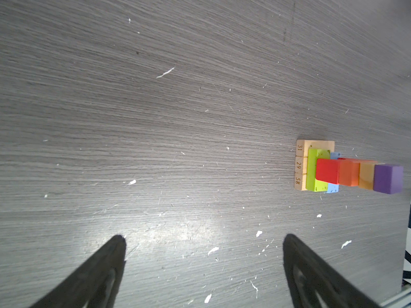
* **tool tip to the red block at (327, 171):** 22.8 cm
